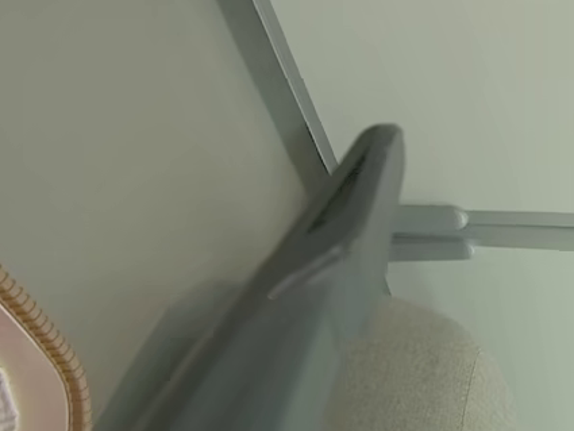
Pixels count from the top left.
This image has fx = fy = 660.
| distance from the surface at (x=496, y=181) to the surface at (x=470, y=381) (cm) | 29 |
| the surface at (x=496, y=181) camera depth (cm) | 83 |
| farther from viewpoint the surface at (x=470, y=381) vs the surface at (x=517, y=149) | surface at (x=517, y=149) |
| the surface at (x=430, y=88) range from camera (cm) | 76 |
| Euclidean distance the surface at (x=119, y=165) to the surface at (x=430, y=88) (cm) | 33 |
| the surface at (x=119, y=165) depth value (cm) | 72 |
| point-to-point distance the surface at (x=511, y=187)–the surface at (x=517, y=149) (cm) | 7 |
